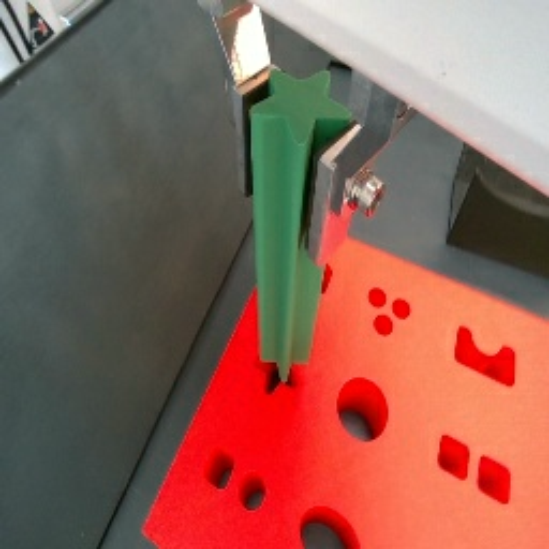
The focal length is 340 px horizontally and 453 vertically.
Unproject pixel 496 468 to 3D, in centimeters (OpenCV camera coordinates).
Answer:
(15.2, 9.6, 22.1)

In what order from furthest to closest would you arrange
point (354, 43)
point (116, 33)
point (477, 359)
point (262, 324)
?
point (116, 33), point (477, 359), point (262, 324), point (354, 43)

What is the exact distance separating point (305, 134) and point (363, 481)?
179 millimetres

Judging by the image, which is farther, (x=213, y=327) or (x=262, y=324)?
(x=213, y=327)

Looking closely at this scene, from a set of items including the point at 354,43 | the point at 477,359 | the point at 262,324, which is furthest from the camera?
the point at 477,359

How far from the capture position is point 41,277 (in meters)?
0.24

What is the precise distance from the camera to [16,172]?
24.0cm

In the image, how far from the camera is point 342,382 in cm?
24.8

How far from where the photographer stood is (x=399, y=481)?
216 mm

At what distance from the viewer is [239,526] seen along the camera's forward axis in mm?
210

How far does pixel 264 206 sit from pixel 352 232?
0.841ft

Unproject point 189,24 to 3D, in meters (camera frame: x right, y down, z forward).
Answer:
(-0.084, -0.204, 0.359)

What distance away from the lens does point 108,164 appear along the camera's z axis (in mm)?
286

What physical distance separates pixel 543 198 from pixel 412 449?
305mm

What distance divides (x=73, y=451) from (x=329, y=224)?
0.23 metres

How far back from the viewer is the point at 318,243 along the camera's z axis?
13.2cm

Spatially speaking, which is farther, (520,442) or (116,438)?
(116,438)

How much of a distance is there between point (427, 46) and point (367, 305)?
0.22m

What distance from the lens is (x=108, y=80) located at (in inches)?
11.60

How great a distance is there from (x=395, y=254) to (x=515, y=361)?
139 mm

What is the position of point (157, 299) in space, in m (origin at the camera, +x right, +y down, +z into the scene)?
(-0.099, 0.015, 0.300)

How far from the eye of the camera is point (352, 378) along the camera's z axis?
250 mm

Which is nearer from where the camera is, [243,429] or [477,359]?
[243,429]
